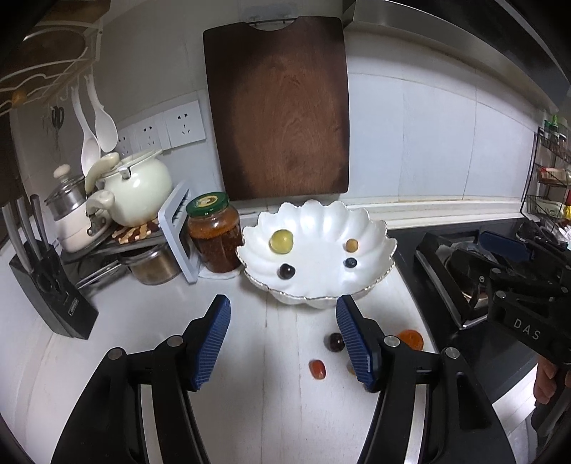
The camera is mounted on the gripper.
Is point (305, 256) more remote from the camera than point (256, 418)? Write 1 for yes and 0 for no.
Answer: 1
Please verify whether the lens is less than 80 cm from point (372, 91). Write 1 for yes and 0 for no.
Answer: 1
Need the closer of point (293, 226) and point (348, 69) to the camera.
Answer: Point (348, 69).
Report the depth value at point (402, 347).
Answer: About 6.8 cm.
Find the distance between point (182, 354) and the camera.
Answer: About 6.9 cm.
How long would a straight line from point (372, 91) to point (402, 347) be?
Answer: About 47.3 cm.
